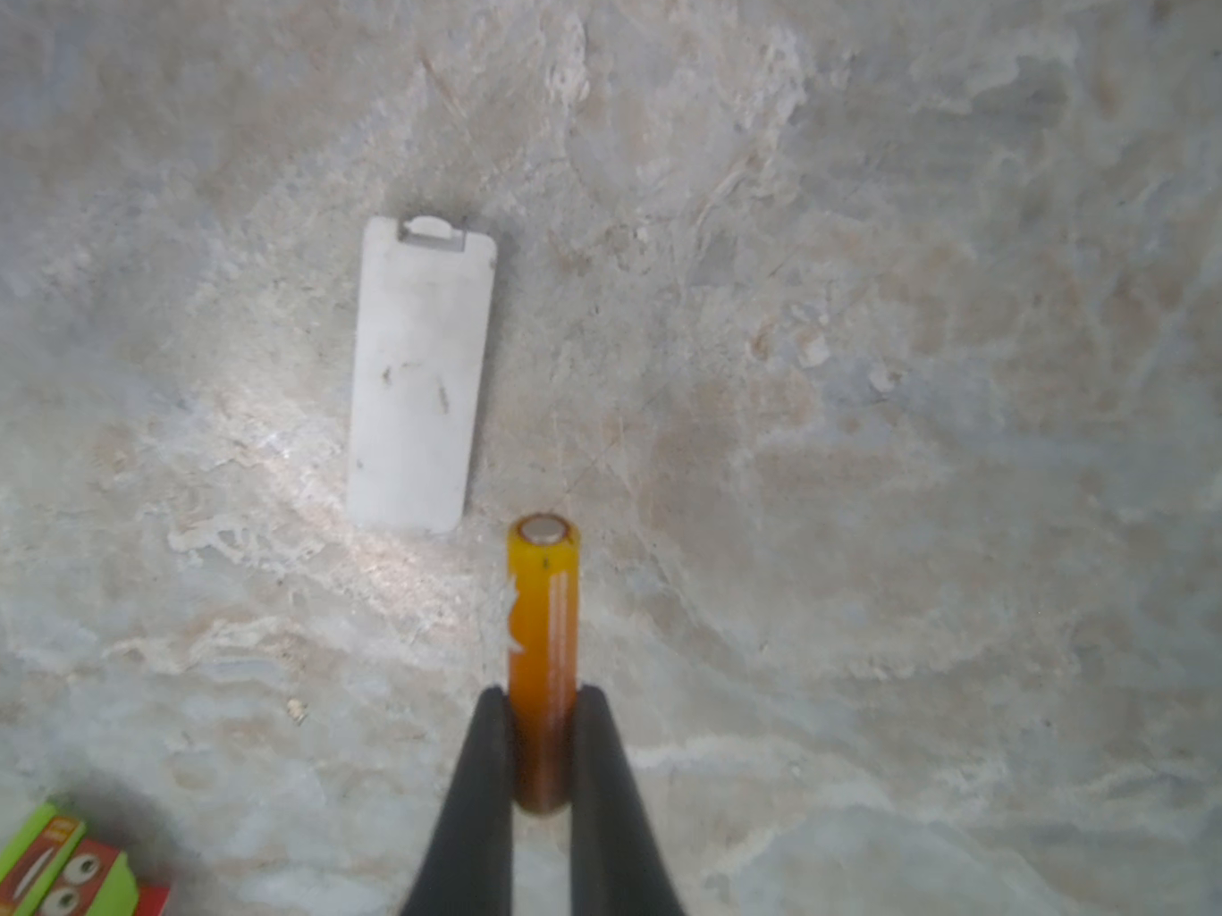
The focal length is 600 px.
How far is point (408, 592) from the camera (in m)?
0.135
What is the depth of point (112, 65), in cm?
11.3
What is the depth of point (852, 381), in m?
0.130
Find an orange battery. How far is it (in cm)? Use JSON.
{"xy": [541, 538], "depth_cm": 8.2}
